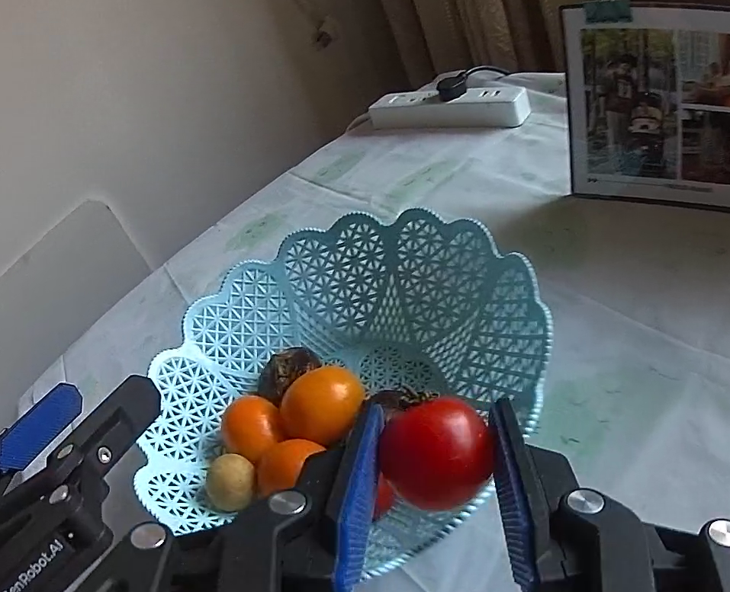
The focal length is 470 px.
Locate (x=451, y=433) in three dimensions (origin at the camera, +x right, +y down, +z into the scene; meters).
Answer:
(0.020, 0.032, 0.104)

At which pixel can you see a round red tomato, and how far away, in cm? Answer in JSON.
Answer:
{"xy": [438, 452], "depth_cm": 10.2}

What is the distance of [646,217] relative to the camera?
0.906 ft

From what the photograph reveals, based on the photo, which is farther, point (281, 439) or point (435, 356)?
point (435, 356)

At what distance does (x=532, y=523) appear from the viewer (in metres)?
0.071

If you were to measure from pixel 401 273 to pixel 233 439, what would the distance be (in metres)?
0.135

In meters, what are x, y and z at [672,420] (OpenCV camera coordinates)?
(0.138, 0.058, 0.175)

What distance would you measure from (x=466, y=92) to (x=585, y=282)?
11.82 inches

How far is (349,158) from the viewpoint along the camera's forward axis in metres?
0.498

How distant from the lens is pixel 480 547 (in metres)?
0.171

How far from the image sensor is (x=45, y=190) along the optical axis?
0.602 metres

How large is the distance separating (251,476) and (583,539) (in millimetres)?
168

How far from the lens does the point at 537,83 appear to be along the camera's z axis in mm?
472

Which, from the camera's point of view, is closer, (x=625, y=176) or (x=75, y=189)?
(x=625, y=176)

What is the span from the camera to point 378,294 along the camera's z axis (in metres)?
0.286

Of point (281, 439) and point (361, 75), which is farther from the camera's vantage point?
point (361, 75)

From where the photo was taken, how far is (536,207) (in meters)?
0.324

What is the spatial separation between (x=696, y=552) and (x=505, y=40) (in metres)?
0.760
